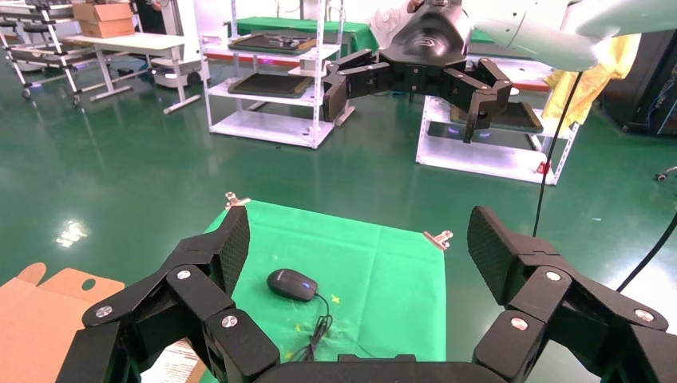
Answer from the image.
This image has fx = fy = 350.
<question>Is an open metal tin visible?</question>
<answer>no</answer>
<question>Which is the far one, the table @ <359, 255> or the spot at <284, 312>?</question>
<answer>table @ <359, 255></answer>
<question>Tell me the distance from the camera to the spot at <278, 298>. Measure in centimeters. No need to be exact. Just the number.</question>
<answer>68</answer>
<question>For this image, determine the depth of the spot at <321, 259>. Measure in centimeters. No need to be exact. Just the number.</question>
<answer>77</answer>
